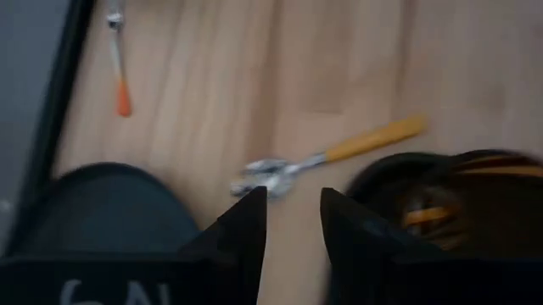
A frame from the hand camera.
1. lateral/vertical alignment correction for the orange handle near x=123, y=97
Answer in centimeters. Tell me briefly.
I'd say 19.3 cm to the left and 0.8 cm up.
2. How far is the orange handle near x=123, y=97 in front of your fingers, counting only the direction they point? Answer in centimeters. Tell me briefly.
The orange handle near x=123, y=97 is 23.7 cm ahead.
